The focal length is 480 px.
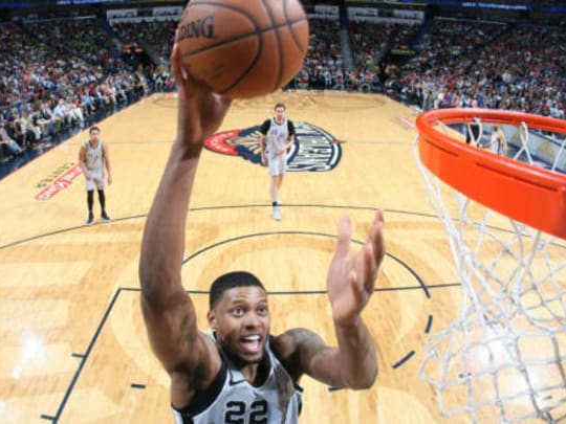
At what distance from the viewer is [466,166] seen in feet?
7.10

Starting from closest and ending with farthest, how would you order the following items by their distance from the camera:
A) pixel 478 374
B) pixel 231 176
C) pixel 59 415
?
1. pixel 478 374
2. pixel 59 415
3. pixel 231 176

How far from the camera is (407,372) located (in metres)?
4.46

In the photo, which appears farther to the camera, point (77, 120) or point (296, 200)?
point (77, 120)

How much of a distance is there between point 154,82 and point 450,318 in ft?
66.6

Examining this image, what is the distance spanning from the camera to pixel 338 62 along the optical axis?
26532 mm

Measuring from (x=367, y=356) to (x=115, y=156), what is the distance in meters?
10.7

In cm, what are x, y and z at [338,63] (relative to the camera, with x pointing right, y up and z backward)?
(298, 810, -2639)

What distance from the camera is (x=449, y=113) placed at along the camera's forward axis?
329cm

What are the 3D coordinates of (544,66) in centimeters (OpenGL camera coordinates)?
(1140, 637, -2169)

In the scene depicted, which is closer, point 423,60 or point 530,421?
point 530,421

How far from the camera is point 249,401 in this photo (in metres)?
1.55

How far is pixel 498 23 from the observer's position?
1113 inches

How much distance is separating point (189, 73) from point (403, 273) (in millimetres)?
5341

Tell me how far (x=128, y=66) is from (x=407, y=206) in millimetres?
21958

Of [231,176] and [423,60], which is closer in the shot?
[231,176]

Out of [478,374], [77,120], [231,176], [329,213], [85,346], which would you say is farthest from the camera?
[77,120]

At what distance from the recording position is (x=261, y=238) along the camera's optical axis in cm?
689

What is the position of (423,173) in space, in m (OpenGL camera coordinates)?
(0.84, 0.23, -2.93)

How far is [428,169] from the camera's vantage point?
104 inches

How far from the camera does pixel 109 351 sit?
4.55m

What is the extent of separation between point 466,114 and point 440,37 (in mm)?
27749

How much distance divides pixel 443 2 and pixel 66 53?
2111 centimetres
